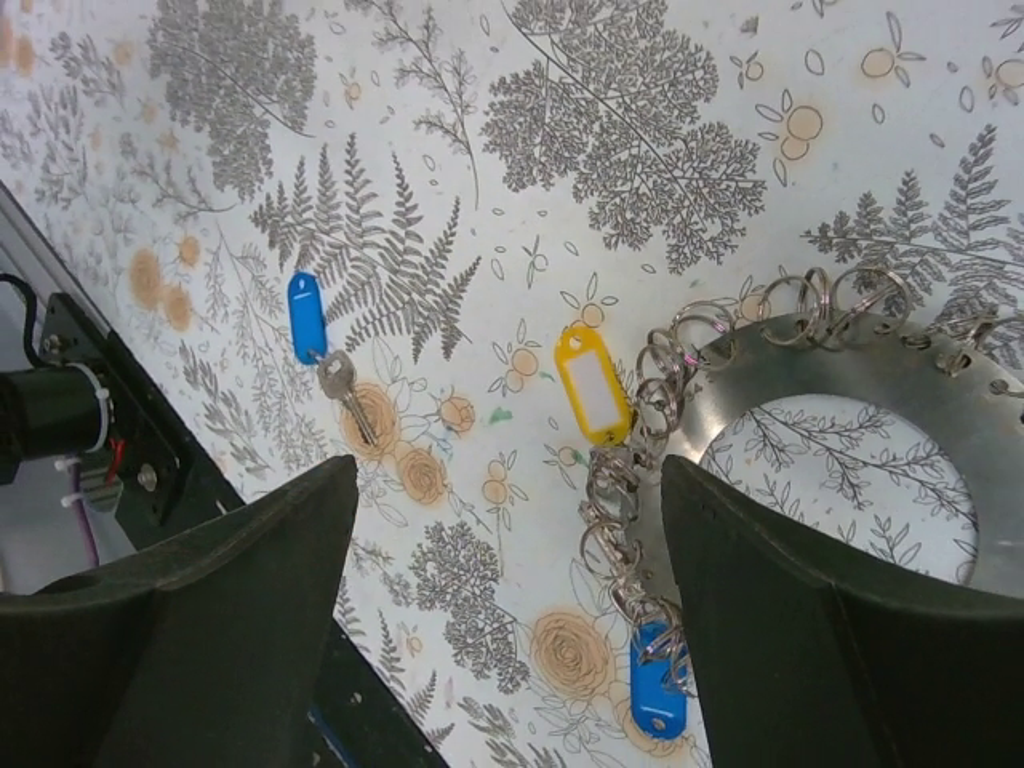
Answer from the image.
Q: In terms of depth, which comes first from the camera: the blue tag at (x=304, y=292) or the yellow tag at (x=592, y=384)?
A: The yellow tag sits closer.
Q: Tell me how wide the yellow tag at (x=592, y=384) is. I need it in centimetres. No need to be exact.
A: Approximately 2 centimetres.
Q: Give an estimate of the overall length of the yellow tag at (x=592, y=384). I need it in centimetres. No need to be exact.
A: It measures roughly 5 centimetres.
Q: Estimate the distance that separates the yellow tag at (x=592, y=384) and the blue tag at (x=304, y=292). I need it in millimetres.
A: It's about 170 millimetres.
